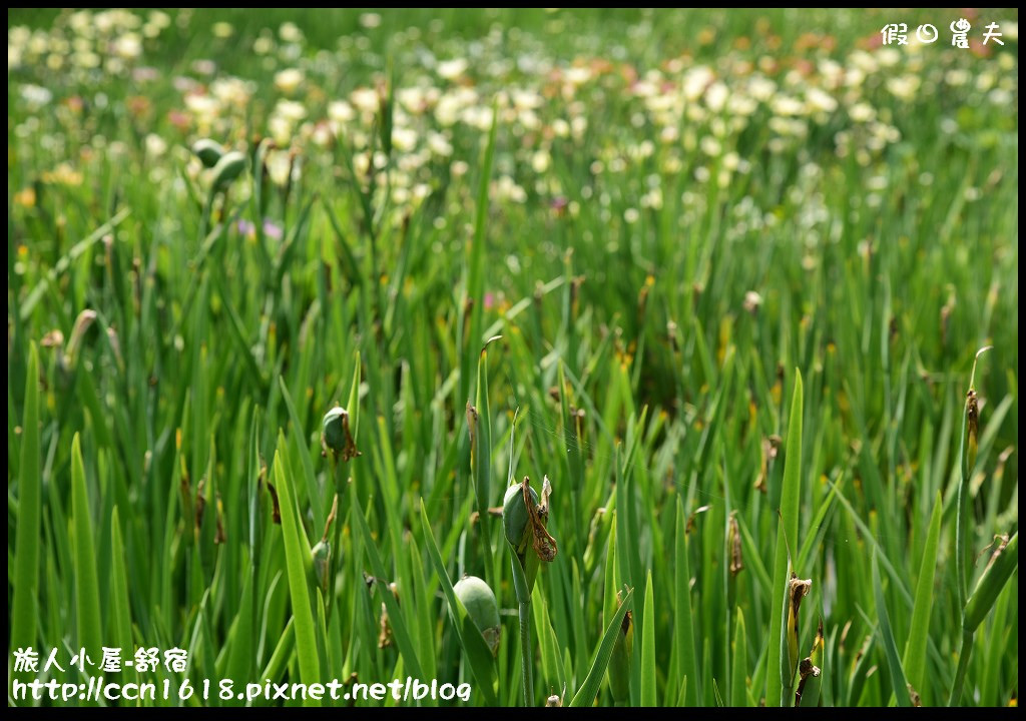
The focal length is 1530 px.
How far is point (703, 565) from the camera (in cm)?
117.1
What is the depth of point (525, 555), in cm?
78.3
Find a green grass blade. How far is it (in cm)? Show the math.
Position in the image: (782, 543)
Edges: (773, 696), (798, 374)
Span in pixels = sqrt((798 - 773)^2 + (696 - 374)^2) = 323 px
Physical span: about 18.0 cm
Distance = focal length * physical span / span in pixels = 1530 * 18.0 / 323 = 85.3 cm
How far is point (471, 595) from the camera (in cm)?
80.1
